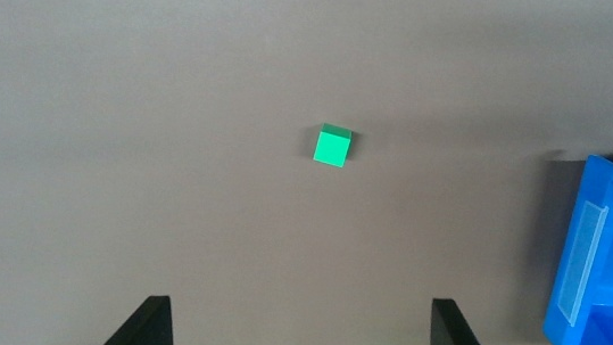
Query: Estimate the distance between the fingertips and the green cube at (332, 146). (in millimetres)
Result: Around 339 mm
